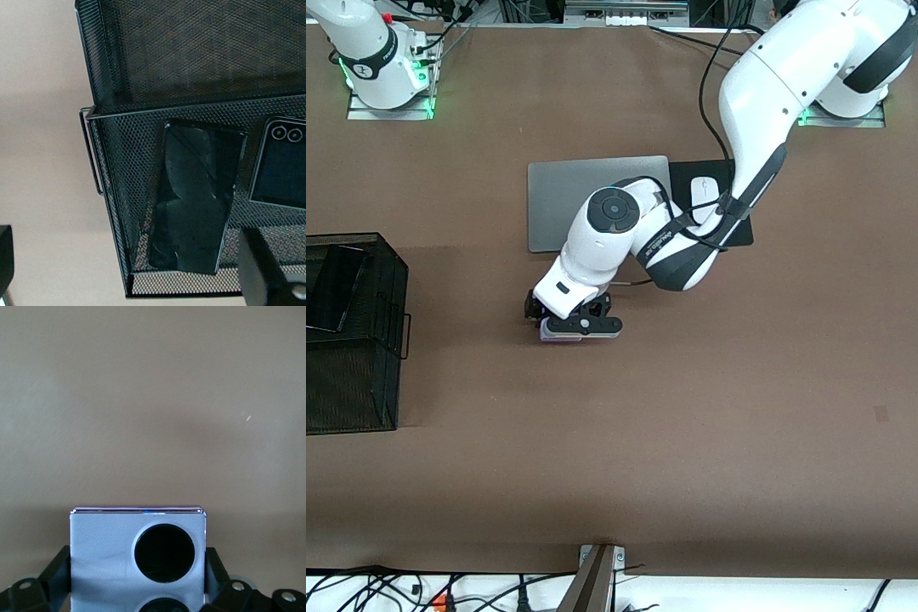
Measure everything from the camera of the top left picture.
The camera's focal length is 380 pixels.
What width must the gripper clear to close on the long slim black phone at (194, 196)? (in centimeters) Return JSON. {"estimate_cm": 6.7}
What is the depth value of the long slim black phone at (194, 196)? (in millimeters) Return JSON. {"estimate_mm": 349}
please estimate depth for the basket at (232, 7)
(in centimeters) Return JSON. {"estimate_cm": 42.3}
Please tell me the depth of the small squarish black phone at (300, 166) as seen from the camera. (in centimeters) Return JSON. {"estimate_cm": 32.7}
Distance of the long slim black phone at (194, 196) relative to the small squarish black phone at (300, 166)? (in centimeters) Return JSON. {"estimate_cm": 9.6}
